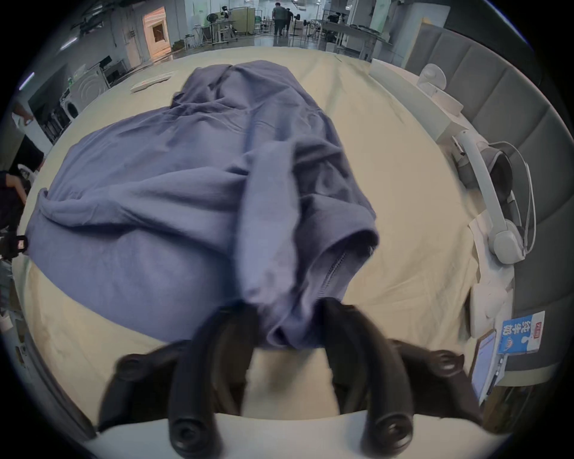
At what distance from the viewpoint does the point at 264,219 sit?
8.8 cm

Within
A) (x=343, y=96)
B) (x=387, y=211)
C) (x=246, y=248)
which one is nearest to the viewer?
(x=246, y=248)

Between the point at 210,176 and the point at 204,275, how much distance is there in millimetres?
65

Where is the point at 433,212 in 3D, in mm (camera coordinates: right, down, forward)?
(166, -20, 145)

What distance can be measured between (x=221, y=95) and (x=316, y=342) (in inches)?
10.56

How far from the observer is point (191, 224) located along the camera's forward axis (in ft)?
0.325

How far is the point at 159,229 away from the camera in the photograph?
101 mm

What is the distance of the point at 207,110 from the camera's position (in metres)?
0.156

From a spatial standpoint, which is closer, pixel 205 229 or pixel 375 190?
pixel 205 229

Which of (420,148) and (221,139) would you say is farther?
(420,148)

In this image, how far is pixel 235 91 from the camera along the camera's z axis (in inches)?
6.54

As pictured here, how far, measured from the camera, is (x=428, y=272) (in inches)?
4.63

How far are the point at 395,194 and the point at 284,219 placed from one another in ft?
0.420

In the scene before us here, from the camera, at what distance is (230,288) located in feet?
0.337

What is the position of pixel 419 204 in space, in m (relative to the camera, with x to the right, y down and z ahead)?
(0.143, -0.027, 0.146)

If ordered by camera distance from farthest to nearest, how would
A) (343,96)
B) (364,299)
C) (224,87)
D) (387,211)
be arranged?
(343,96) → (224,87) → (387,211) → (364,299)

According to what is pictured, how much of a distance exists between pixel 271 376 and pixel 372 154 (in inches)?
8.90

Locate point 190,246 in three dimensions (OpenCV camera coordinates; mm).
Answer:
(-67, 11, 105)

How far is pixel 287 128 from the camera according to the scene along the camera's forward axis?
0.141 m

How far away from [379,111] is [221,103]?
243 mm

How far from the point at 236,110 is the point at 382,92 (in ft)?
1.081

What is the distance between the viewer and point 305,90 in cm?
21.3

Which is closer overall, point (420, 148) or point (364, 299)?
point (364, 299)
